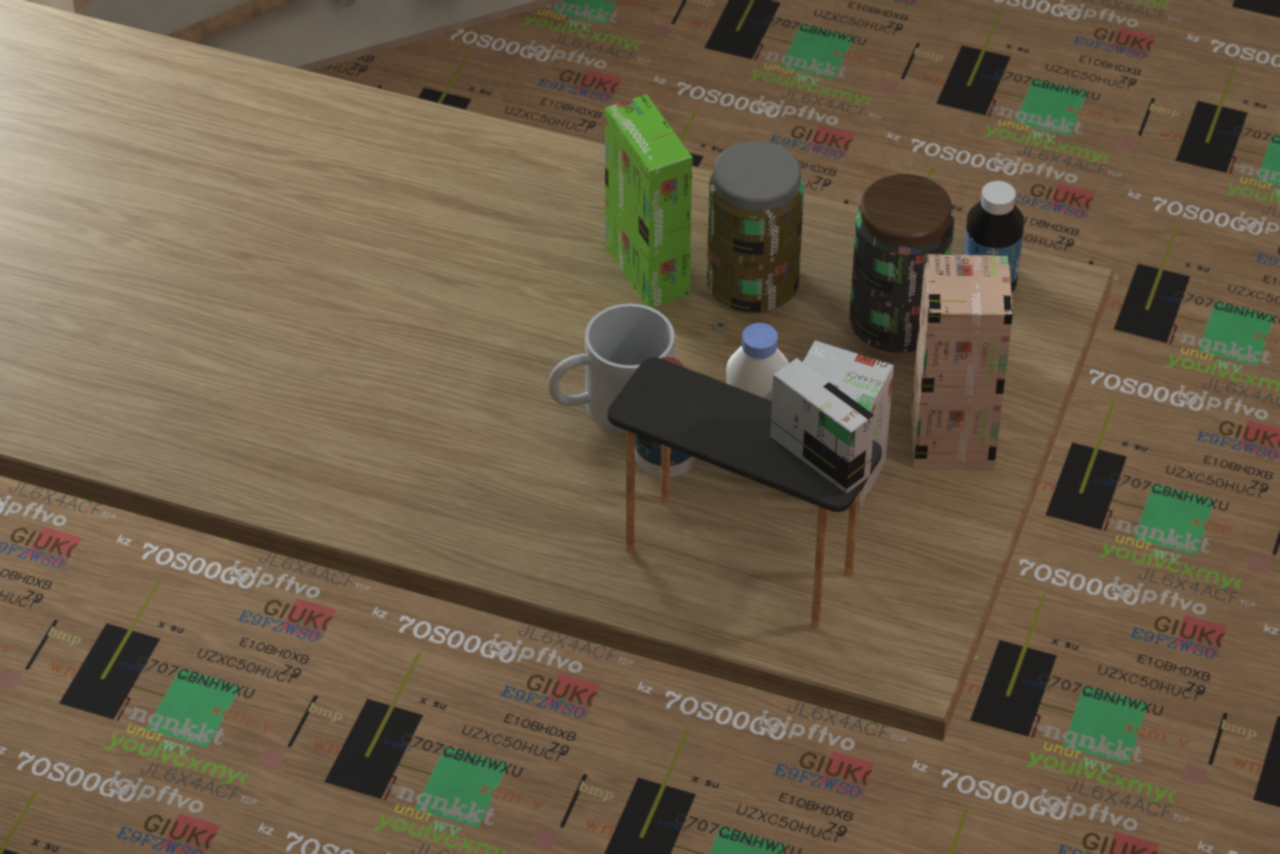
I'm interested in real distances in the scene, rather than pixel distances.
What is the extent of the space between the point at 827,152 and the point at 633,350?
1410 millimetres

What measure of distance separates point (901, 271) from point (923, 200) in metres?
0.065

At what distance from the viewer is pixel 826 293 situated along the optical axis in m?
3.177

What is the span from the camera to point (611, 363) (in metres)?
2.998

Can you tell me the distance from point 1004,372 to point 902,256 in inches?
6.20

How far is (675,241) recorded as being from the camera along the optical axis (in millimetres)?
3115

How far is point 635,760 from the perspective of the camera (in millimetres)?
3791

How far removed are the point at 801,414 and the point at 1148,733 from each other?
118.0 centimetres

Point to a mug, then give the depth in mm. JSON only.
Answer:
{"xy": [614, 357], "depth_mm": 3090}

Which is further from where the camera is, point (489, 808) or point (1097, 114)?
point (1097, 114)

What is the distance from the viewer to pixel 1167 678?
12.700 feet

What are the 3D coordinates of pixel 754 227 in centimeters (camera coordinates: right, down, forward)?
(10.1, -17.7, 307.3)

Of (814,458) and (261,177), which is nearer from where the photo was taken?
(814,458)

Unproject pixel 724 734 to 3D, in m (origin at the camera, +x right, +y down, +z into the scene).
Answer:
(0.093, 0.338, 3.816)

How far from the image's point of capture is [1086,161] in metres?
4.437

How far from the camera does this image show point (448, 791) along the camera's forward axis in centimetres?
376.2

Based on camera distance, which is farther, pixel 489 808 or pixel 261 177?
pixel 489 808

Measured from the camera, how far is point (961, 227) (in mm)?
4354
